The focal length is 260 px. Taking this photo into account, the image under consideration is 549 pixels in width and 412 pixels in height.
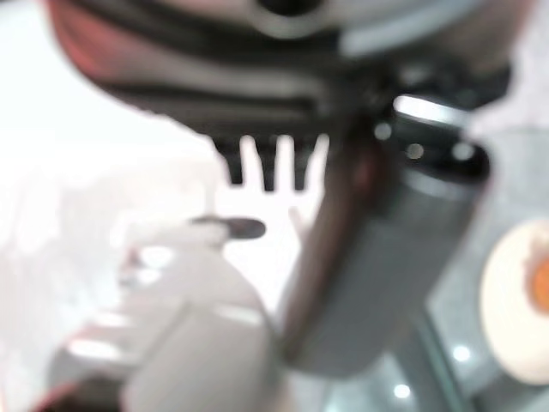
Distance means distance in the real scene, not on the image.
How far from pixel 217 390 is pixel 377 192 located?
0.122 m

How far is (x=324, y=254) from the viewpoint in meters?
0.074

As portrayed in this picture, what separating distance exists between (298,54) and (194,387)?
5.31 inches

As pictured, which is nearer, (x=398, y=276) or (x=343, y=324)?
(x=398, y=276)

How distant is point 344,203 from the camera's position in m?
0.063

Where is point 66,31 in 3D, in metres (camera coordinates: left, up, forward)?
(0.044, 0.037, 0.051)

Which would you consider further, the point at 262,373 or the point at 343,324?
the point at 262,373

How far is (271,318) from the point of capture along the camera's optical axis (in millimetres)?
158

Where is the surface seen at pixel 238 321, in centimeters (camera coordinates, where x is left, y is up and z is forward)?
(2.6, -5.8, 14.5)

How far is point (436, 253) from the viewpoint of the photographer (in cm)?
5.5

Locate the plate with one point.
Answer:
(515,300)

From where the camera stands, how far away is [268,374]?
0.139m

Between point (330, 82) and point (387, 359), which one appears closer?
point (330, 82)

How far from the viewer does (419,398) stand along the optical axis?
27.8 centimetres

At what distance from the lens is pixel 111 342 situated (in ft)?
0.375

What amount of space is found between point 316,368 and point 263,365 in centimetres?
3.4

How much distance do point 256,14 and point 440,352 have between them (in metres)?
0.341

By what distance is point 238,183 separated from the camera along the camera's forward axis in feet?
0.427
